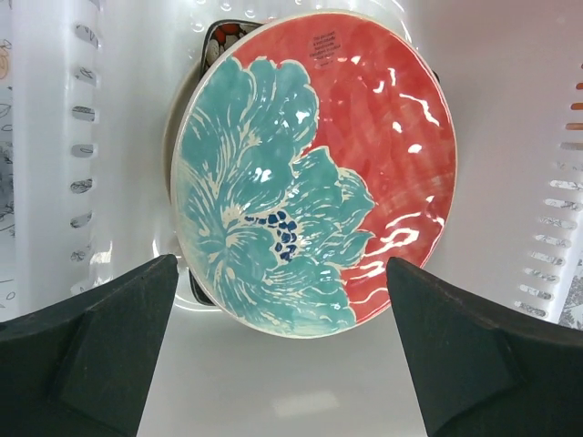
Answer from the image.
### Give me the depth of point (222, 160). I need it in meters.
0.214 meters

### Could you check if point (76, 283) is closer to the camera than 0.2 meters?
yes

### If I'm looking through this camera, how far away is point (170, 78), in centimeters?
24.3 centimeters

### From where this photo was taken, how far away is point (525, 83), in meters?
0.234 meters

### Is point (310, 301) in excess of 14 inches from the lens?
no

